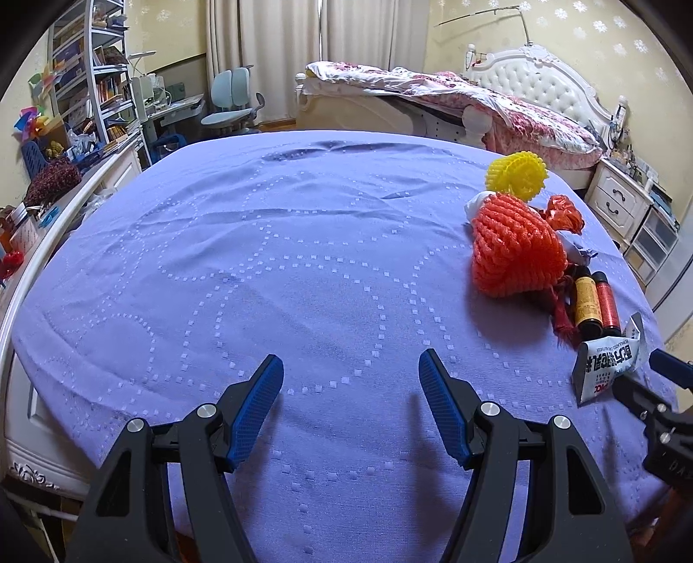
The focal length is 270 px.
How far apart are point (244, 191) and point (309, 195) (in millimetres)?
73

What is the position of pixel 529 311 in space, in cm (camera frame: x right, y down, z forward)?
(12.7, 1.4, 15.5)

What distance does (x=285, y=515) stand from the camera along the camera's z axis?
0.082m

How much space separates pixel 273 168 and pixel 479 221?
241mm

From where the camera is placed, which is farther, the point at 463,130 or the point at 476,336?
the point at 463,130

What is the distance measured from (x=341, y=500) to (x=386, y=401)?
53 millimetres

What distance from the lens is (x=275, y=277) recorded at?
0.172 m

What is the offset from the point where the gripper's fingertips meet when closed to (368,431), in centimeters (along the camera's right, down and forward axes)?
(1.0, 3.0, -2.0)

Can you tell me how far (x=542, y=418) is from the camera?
0.106 meters

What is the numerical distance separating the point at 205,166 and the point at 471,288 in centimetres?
37.4

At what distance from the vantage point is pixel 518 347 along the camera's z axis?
138 millimetres

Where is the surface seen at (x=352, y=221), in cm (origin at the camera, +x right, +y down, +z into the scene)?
(0.4, -5.7, 21.4)

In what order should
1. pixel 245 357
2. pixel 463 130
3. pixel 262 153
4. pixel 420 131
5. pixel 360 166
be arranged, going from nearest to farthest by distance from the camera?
pixel 245 357 → pixel 360 166 → pixel 262 153 → pixel 463 130 → pixel 420 131

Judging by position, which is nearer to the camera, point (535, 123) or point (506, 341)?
point (506, 341)

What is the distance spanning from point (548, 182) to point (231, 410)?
476 millimetres

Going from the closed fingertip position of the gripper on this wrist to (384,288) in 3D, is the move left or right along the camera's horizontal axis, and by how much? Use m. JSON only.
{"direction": "right", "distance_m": 0.023}

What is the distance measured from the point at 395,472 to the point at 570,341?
5.85 inches

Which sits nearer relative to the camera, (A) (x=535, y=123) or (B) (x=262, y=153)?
(B) (x=262, y=153)

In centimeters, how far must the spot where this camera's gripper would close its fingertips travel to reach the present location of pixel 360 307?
3.8

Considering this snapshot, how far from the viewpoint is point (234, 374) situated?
126 millimetres

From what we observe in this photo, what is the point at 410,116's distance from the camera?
0.818 metres

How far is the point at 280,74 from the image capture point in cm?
194.4

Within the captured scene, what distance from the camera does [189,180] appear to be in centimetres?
28.4

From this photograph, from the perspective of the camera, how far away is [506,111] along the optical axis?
0.638m

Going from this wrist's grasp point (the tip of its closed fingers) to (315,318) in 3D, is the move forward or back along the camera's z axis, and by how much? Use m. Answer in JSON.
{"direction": "forward", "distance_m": 0.021}

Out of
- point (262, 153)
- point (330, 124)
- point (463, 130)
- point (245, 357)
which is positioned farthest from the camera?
point (330, 124)

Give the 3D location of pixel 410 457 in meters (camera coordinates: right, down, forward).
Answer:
(0.028, 0.076, 0.102)
